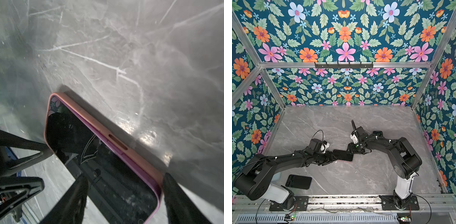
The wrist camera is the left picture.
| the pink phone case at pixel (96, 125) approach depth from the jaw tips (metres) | 0.039 |
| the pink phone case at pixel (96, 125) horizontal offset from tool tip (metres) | left: 0.023 |
